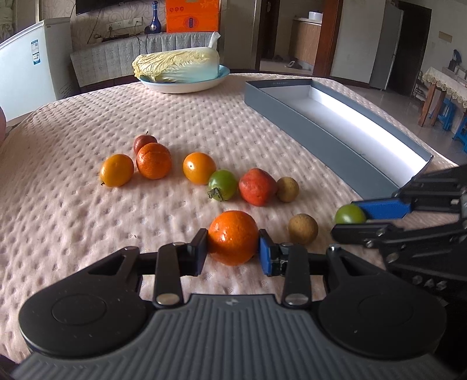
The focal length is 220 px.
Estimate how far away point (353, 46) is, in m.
2.058
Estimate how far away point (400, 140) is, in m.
0.255
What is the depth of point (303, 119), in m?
0.259
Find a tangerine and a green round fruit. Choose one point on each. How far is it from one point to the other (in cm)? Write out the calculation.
Tangerine: pixel (232, 234), depth ≈ 13.2 cm
Green round fruit: pixel (349, 214), depth ≈ 16.2 cm
Gap in the image plane ≈ 9.7 cm
Depth gap = 16.2 − 13.2 = 3.0 cm
Straight-line distance = √(gap in the image plane² + depth gap²) = √(9.7² + 3.0²) = 10.2 cm
